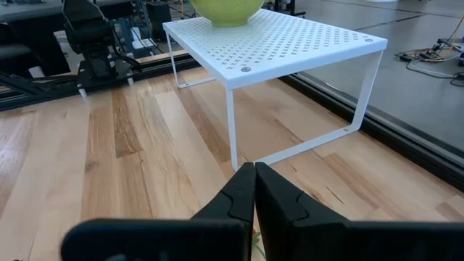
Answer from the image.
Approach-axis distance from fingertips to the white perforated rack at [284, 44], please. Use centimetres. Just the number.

22.3

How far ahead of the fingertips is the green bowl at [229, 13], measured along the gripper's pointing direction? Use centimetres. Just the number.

31.5

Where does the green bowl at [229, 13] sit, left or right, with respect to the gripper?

left

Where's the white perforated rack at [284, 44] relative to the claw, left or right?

right

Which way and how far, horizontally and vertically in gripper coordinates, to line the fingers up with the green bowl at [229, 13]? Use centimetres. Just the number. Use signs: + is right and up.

[-1.7, 10.0]

